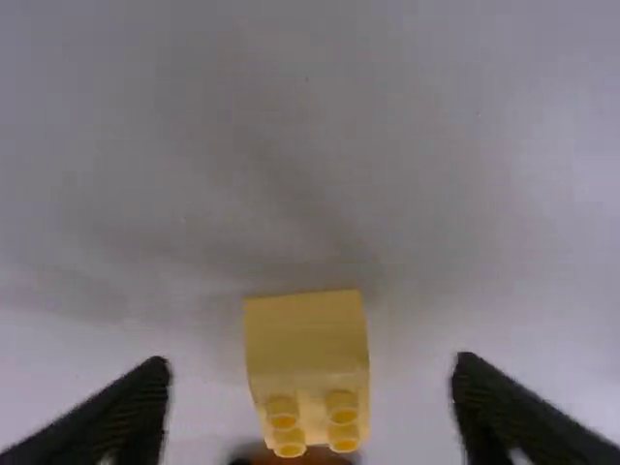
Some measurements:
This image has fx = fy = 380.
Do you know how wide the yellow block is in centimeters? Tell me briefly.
The real width of the yellow block is roughly 3.0 centimeters.
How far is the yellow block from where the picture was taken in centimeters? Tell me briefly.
The distance between the lens and the yellow block is 9.5 centimeters.
